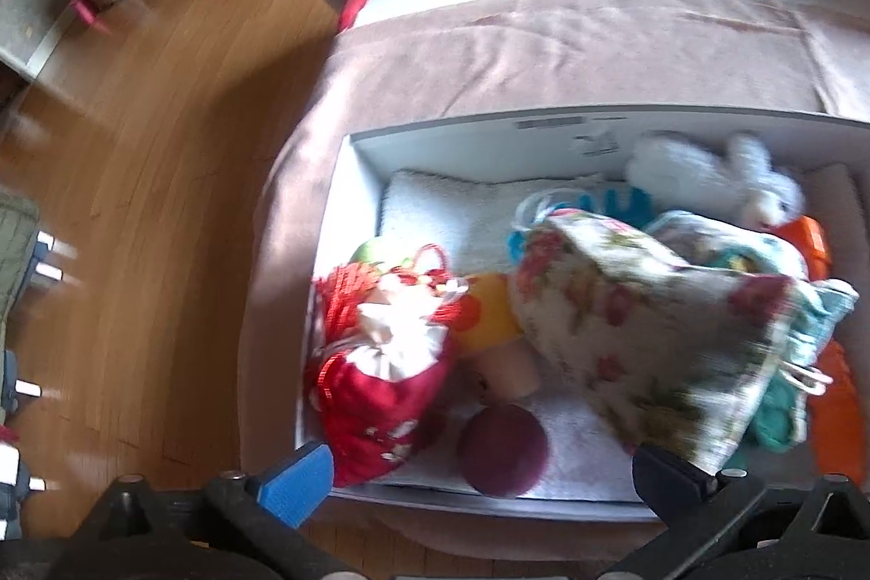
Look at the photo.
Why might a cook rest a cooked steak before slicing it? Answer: To help keep its juices in
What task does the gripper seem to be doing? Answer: It seems to be picking up items from a box or putting them into it.
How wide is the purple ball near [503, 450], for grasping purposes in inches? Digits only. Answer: 1.8
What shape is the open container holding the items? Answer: It is rectangular.
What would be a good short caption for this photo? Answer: Gripper over a box of assorted items
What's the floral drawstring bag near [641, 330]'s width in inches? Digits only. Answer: 2.8
